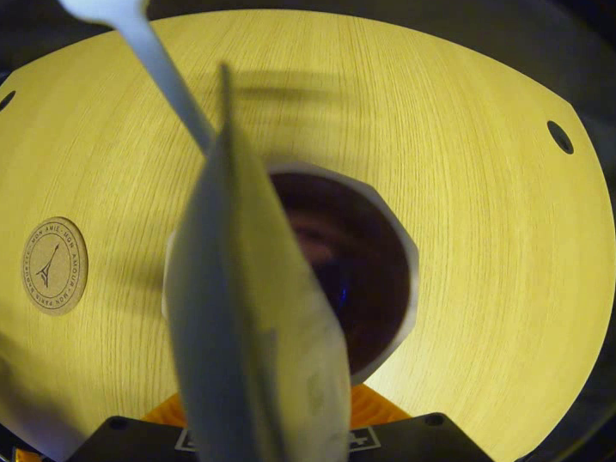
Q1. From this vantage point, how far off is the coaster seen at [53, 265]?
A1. 6.2 inches

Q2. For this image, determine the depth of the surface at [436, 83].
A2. 9.1 inches

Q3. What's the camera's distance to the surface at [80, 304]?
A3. 6.2 inches

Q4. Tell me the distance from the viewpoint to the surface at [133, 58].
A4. 8.3 inches

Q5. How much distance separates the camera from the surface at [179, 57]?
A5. 8.4 inches

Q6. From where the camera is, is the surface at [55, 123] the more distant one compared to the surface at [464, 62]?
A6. no

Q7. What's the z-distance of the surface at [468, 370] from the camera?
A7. 6.7 inches

